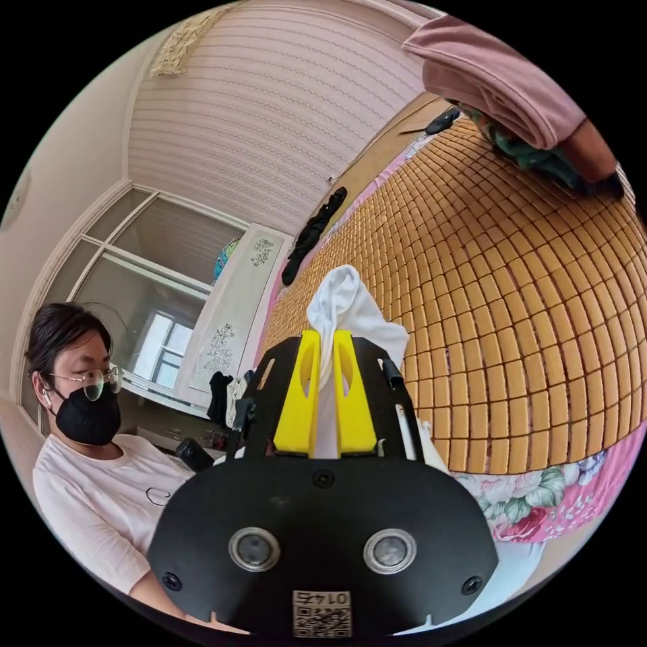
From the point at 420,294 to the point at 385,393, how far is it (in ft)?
0.832

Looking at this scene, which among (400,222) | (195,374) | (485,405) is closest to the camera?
(485,405)

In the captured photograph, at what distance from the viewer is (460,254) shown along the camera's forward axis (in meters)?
0.227

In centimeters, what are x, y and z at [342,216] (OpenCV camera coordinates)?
(7.9, -54.2, 80.6)

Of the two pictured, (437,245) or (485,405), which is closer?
(485,405)

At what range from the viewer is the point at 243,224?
176.3 centimetres

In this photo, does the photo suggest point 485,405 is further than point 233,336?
No

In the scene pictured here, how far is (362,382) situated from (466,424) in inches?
6.89

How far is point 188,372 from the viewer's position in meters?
1.100

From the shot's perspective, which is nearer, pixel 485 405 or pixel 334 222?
pixel 485 405

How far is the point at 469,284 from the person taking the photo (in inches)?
8.10

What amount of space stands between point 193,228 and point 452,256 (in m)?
2.494

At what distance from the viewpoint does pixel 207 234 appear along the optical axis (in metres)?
1.783

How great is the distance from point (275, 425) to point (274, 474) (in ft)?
0.068

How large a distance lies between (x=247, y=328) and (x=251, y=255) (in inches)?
28.50

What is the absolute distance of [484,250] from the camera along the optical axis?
0.628 ft

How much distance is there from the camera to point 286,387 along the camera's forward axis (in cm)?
7.8

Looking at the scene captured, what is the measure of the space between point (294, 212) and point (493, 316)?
1.931m

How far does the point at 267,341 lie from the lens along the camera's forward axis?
114.1 cm

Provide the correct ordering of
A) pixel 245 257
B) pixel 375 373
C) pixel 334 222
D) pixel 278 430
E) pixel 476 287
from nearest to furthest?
pixel 278 430
pixel 375 373
pixel 476 287
pixel 334 222
pixel 245 257

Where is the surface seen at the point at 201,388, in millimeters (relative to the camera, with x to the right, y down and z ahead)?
(-846, 399, 1099)

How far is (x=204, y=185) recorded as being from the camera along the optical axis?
133.9 centimetres

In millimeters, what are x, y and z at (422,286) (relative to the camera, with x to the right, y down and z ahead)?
(158, -71, 279)
